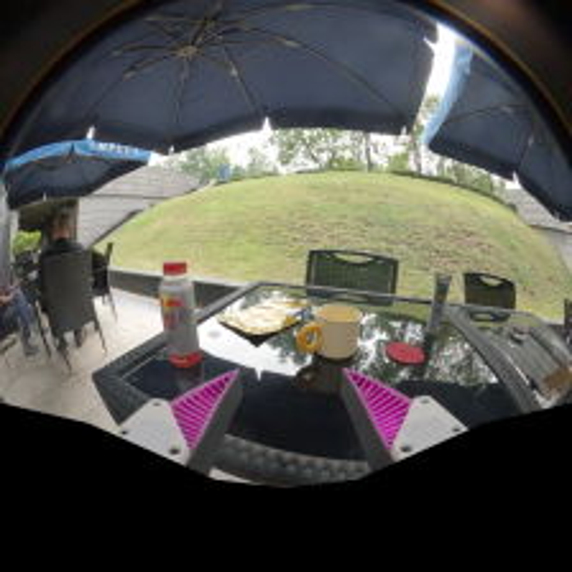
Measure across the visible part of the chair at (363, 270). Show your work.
True size ~ 47.8 cm
Edges: (306, 264), (398, 275)
Apparent size = sqrt((398 - 306)**2 + (275 - 264)**2) = 93 px
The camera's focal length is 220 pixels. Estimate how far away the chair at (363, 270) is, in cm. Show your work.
Depth = focal length * true size / apparent size = 220 * 47.8 / 93 = 113.1 cm
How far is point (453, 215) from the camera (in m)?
3.483
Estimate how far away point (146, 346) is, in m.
0.368
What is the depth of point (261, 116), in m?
1.632
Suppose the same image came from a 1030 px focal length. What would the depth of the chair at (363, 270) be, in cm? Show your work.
Depth = focal length * true size / apparent size = 1030 * 47.8 / 93 = 529.4 cm
